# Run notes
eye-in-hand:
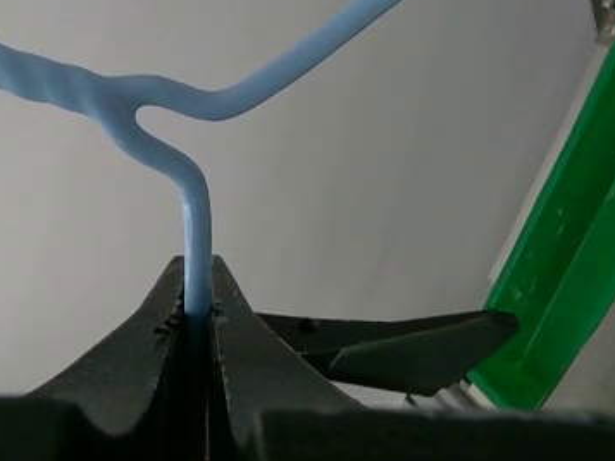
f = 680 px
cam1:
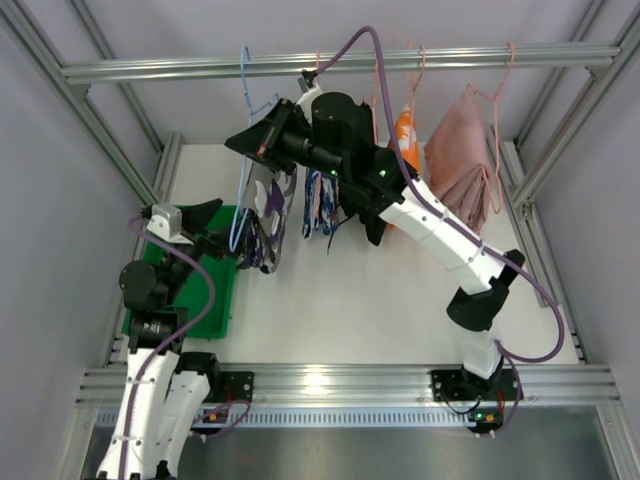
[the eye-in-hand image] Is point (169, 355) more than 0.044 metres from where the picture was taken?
Yep.
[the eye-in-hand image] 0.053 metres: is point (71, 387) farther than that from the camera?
Yep.
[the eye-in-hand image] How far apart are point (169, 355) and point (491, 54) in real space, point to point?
0.608 metres.
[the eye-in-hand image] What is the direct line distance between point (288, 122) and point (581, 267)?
0.293 metres.
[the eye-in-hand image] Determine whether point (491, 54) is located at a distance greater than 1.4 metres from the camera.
Nope.
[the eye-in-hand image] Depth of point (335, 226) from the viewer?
0.668 metres.
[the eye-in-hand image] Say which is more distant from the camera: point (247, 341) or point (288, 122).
Point (288, 122).
